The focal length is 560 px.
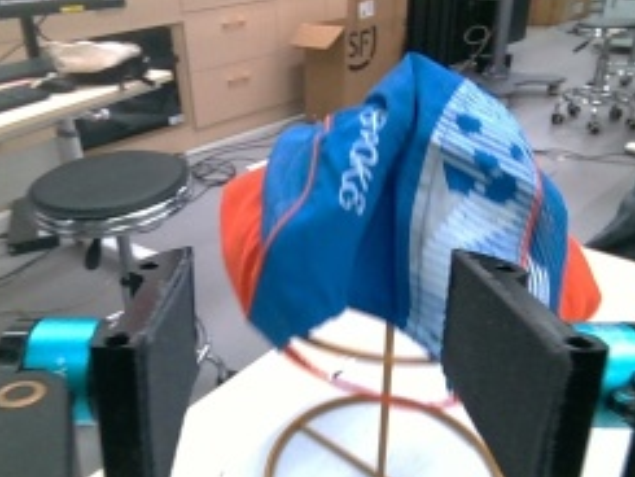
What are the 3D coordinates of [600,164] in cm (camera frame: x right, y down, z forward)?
(122.4, -31.9, 258.6)

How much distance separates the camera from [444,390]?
45.4 centimetres

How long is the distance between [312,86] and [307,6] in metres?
0.44

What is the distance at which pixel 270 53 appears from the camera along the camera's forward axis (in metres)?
3.04

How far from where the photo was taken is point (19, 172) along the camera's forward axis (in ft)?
5.45

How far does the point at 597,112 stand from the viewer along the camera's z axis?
306.7cm

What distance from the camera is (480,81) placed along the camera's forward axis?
3.56 meters

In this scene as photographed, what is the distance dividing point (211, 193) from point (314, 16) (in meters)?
1.38

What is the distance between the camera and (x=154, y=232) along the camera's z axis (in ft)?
6.79

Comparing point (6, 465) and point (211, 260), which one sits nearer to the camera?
point (6, 465)

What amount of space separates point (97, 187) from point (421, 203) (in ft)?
3.06

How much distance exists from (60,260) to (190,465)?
5.623 feet

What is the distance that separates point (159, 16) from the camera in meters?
2.52

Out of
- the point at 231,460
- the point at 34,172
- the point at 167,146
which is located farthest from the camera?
the point at 167,146

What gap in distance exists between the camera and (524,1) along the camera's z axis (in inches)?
150.55

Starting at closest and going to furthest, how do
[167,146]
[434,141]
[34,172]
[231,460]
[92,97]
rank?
1. [434,141]
2. [231,460]
3. [92,97]
4. [34,172]
5. [167,146]

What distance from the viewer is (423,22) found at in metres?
1.35

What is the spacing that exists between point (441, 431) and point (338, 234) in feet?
0.86

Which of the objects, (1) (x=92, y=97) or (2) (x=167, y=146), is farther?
(2) (x=167, y=146)

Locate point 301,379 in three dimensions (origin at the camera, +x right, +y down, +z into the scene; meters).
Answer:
(-0.014, 0.118, 0.466)

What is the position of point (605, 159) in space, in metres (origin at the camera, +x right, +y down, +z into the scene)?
(1.273, -0.349, 2.644)

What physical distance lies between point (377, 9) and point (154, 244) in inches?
69.42

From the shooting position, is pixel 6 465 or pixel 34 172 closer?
pixel 6 465
